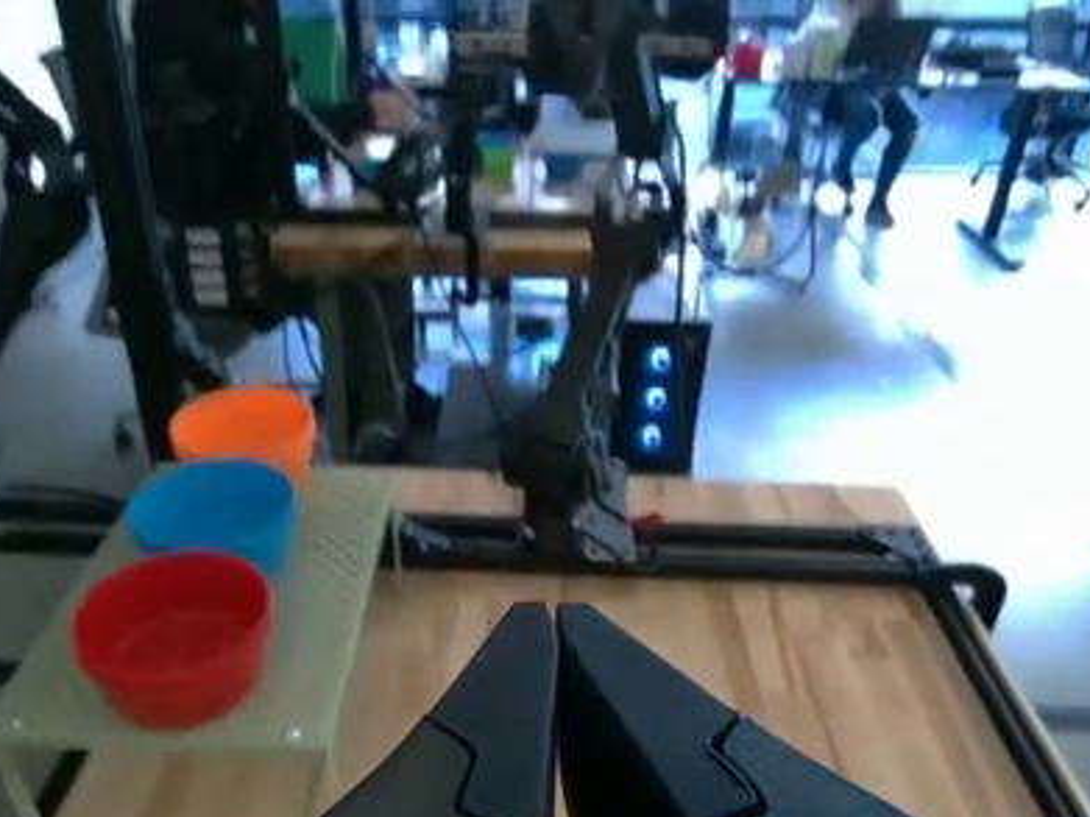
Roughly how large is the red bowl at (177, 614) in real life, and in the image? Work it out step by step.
Real size ≈ 12.1 cm
Edge pixels: (73, 639), (266, 639)
Apparent size = 266 - 73 = 193 px
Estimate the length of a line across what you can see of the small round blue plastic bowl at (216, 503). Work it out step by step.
Real size ≈ 12.1 cm
Edge pixels: (134, 495), (293, 524)
Apparent size = √((293 - 134)² + (524 - 495)²) = 162 px
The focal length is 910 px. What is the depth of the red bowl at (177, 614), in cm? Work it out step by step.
Depth = focal length · real size / apparent size = 910 · 12.1 / 193 = 57.1 cm
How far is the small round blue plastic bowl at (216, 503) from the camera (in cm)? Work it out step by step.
Depth = focal length · real size / apparent size = 910 · 12.1 / 162 = 68.0 cm
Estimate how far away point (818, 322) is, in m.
3.707
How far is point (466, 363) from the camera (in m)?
3.028
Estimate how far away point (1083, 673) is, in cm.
197.4
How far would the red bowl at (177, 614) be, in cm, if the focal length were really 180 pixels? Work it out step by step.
Depth = focal length · real size / apparent size = 180 · 12.1 / 193 = 11.3 cm
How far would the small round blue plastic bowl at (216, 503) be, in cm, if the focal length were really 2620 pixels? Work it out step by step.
Depth = focal length · real size / apparent size = 2620 · 12.1 / 162 = 195.7 cm
